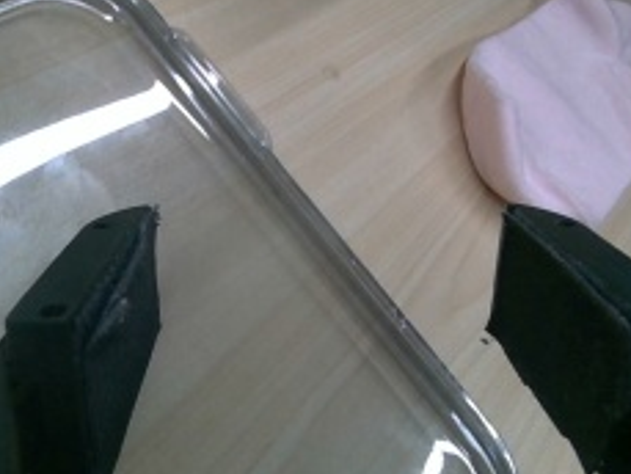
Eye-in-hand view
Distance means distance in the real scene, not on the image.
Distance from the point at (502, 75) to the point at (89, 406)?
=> roughly 0.206 m
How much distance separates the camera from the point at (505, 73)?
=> roughly 0.233 m
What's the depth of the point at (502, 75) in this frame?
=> roughly 0.230 m
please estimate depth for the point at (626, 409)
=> roughly 0.073 m
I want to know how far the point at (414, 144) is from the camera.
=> roughly 0.200 m
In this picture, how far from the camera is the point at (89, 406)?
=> roughly 0.068 m
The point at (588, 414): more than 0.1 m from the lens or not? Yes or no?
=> no
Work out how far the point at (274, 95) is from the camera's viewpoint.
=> roughly 0.176 m
